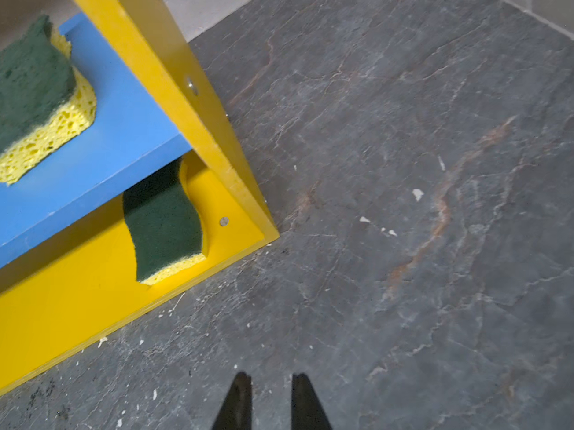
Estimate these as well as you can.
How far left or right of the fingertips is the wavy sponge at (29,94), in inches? left 5.4 in
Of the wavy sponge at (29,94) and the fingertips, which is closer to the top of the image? the wavy sponge at (29,94)
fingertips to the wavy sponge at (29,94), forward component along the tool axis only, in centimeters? 12.3 cm
